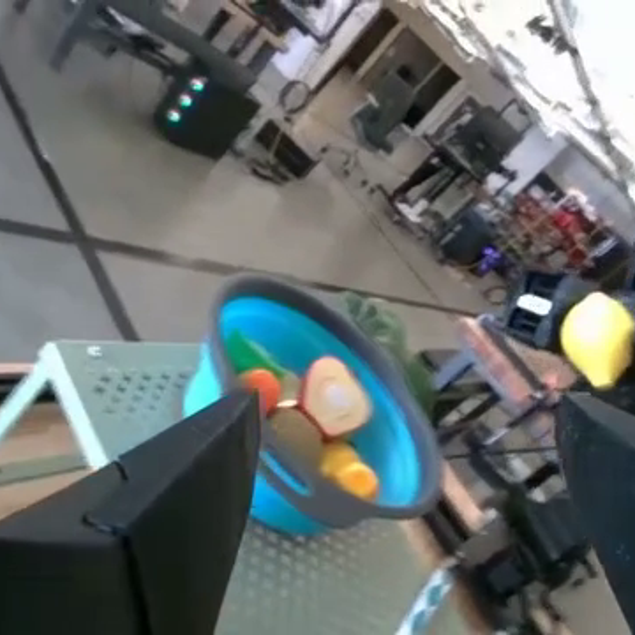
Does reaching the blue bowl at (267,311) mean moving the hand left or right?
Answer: left
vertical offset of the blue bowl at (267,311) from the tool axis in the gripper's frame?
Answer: down 82 mm
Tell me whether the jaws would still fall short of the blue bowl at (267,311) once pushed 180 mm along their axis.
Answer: yes
